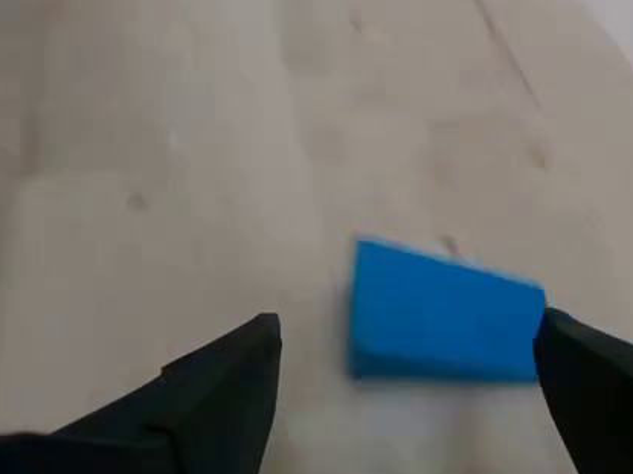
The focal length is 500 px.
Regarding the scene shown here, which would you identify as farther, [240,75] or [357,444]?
[240,75]

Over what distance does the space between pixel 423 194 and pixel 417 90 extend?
50 mm

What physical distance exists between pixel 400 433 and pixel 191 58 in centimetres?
15.8

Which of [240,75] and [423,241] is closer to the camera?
[423,241]

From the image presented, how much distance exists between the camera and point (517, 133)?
7.04 inches

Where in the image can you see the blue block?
(443, 314)

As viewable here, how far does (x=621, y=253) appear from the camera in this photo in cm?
15.1

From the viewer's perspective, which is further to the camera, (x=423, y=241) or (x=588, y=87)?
(x=588, y=87)

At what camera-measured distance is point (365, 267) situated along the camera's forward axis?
0.122 metres

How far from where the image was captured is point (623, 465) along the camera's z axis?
71 mm

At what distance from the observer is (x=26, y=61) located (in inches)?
7.84

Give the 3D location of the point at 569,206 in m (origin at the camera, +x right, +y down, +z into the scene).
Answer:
(0.086, -0.010, 0.161)

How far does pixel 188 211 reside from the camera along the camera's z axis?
16.3 centimetres

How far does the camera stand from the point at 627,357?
0.078m

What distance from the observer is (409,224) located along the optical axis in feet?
0.520

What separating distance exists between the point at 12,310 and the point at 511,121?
0.572ft

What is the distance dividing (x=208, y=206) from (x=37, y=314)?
5.6 cm

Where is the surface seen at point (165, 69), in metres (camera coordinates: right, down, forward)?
(-0.057, -0.064, 0.197)
